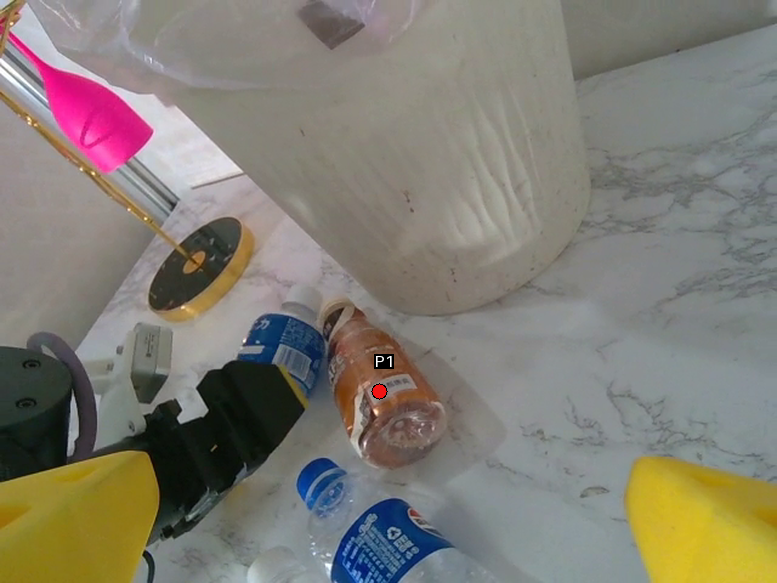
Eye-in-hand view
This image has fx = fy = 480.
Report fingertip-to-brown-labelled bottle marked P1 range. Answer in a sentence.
The fingertips are 7.4 inches from the brown-labelled bottle marked P1.

